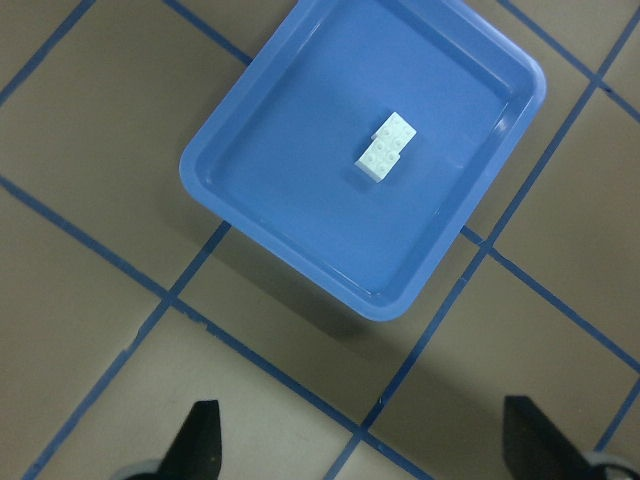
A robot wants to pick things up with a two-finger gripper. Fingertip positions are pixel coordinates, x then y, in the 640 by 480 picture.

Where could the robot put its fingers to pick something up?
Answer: [[361, 133], [404, 163]]

